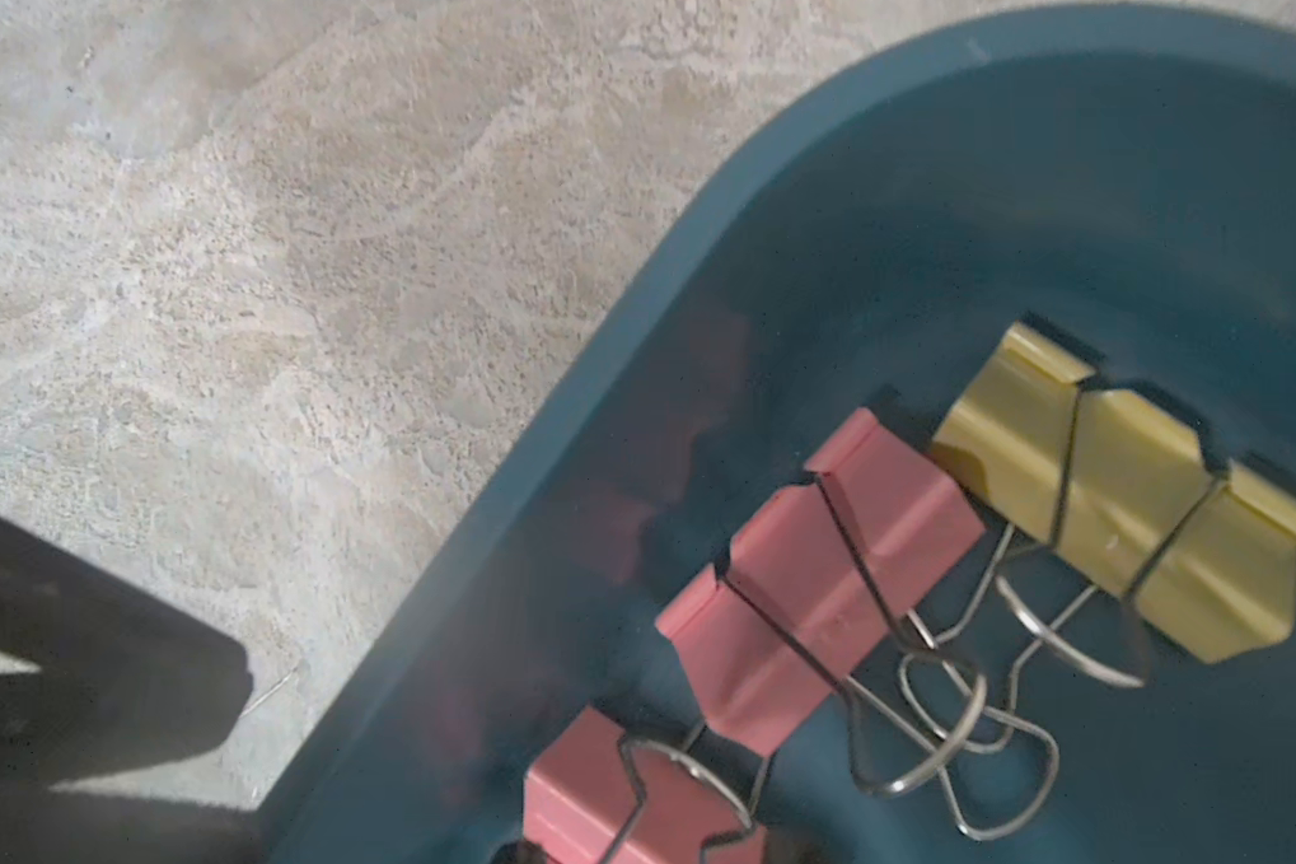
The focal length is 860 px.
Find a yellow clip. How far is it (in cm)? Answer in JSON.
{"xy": [999, 445], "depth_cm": 13.0}
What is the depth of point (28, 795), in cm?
7.4
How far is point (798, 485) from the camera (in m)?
0.144
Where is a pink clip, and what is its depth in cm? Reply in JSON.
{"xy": [583, 801], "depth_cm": 13.8}
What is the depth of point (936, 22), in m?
0.163
